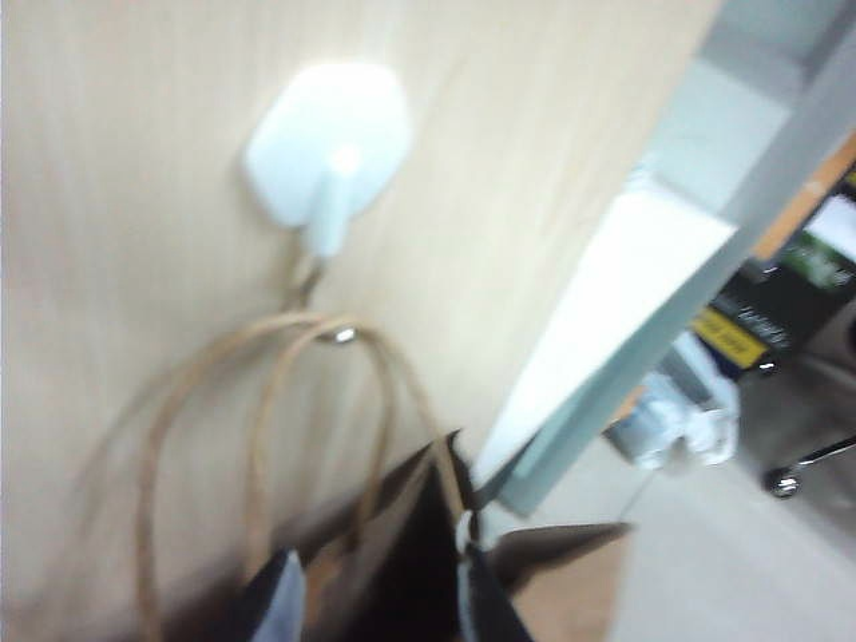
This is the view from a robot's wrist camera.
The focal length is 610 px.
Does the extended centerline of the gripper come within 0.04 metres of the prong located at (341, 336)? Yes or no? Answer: yes
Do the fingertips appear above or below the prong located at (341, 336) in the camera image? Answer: below
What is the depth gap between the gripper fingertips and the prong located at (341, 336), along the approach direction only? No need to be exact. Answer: 5 centimetres
